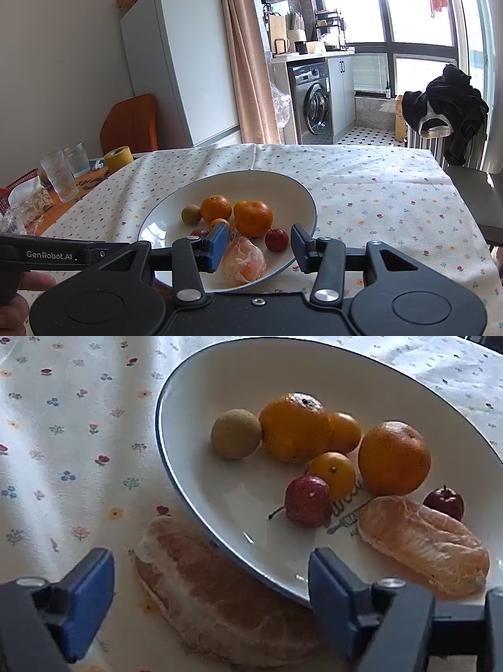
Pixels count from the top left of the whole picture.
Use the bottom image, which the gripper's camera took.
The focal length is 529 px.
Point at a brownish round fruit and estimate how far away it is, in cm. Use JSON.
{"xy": [235, 434], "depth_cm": 27.1}
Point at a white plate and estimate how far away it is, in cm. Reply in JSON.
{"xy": [177, 386], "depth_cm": 27.0}
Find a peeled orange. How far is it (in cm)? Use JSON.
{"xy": [423, 544], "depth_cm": 23.5}
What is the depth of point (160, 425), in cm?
23.8
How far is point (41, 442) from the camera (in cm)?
26.8
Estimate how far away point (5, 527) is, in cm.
20.8
